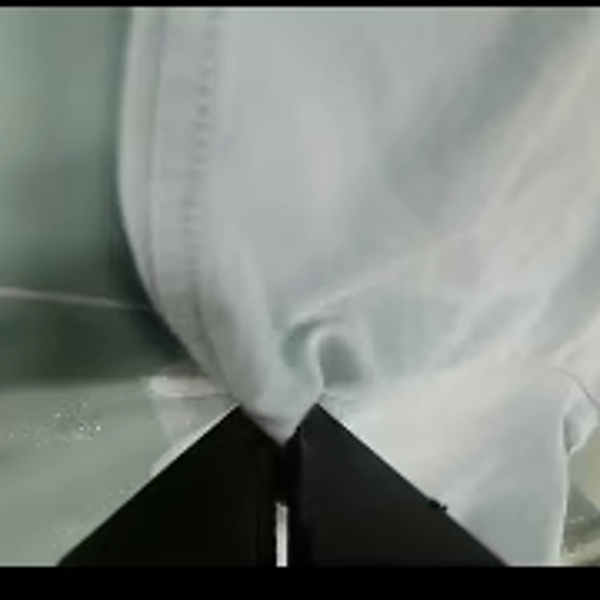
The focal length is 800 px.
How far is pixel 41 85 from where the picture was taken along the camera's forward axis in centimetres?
10.0

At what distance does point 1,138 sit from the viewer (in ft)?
0.334

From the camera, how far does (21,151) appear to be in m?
0.104

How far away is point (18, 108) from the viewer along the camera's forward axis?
10.0 cm

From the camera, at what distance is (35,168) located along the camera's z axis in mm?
106
